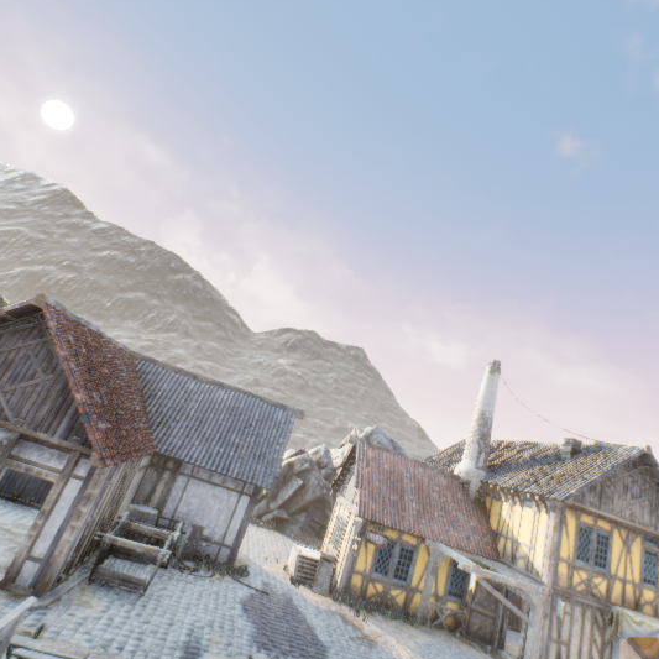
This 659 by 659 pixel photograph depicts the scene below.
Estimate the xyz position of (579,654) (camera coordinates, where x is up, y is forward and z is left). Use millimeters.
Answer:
(-11295, 13844, -8732)

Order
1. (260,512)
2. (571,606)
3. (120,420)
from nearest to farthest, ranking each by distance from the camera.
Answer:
(120,420)
(571,606)
(260,512)

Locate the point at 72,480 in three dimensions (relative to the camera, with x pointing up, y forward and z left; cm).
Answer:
(-357, 999, 606)

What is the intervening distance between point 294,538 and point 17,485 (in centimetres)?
1354

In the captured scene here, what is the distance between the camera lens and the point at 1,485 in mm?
14517

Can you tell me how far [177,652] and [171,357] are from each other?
75.3 metres

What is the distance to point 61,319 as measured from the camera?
10.4 m

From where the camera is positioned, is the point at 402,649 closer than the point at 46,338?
No

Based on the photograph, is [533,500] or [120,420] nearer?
[120,420]

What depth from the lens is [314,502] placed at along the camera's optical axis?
24.7 meters

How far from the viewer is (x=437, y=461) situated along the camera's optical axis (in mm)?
25467

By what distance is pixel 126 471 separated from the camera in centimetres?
1203

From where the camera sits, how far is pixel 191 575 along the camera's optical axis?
13.2 metres

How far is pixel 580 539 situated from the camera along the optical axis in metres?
14.8

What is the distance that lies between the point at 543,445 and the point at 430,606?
9.51 meters

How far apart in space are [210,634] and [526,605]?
1143cm

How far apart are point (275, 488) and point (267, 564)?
8.12m

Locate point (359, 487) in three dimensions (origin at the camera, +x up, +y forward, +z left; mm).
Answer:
(-6662, 17006, -1321)

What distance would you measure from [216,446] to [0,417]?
23.1ft

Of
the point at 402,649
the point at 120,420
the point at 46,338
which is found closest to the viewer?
the point at 46,338

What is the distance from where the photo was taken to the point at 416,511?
55.8 feet

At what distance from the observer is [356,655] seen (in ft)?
37.8
